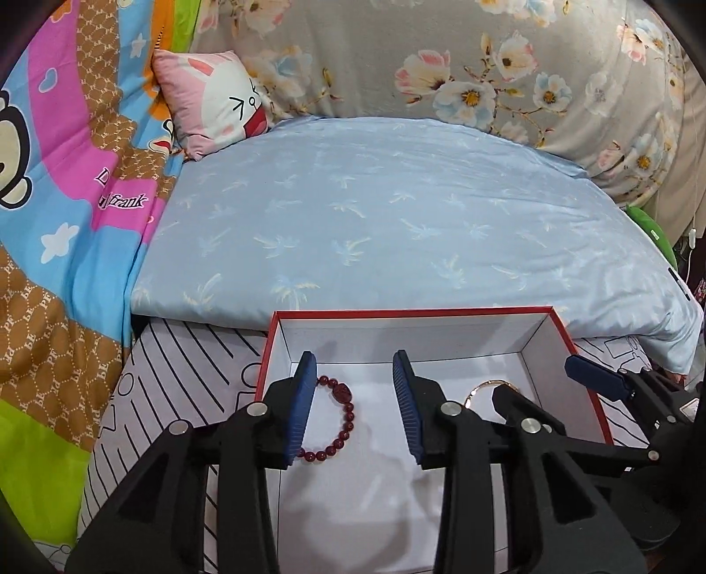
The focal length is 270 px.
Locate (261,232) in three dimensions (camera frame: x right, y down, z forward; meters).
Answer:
(-0.105, -0.063, 0.294)

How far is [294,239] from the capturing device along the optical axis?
28.6 cm

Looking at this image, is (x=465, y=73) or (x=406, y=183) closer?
(x=406, y=183)

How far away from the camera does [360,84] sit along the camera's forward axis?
2.277 feet

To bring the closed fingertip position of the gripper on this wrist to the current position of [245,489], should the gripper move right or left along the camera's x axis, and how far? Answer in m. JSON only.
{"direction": "left", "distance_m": 0.025}

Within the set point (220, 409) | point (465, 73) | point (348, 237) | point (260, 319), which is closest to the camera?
point (220, 409)

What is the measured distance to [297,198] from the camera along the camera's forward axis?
357 millimetres

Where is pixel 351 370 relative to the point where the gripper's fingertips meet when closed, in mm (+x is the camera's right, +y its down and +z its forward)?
(-1, 34, 86)

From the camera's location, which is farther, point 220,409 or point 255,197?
point 255,197

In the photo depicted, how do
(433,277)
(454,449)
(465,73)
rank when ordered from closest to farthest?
1. (454,449)
2. (433,277)
3. (465,73)

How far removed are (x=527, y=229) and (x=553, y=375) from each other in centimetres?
25.2

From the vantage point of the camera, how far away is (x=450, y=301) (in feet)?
0.764

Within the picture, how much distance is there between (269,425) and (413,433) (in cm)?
4.6

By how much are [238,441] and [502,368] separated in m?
0.232

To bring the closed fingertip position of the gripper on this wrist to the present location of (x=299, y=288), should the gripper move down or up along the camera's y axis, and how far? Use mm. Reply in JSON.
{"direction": "up", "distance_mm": 33}

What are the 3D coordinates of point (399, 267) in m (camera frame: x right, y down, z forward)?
(0.045, -0.019, 0.263)

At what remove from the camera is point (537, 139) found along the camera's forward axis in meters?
0.732

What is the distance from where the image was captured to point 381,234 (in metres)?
0.301

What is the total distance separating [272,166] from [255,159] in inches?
2.90

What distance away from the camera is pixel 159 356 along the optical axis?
0.208 metres

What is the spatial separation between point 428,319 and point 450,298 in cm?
6.1

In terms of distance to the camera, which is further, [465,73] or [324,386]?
[465,73]

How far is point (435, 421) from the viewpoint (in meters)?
0.074

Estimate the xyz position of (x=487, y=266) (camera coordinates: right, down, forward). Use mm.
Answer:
(147, -22, 272)

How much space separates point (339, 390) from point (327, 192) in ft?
0.912

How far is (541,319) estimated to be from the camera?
7.68 inches

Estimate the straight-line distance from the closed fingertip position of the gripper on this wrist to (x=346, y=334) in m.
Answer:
0.064
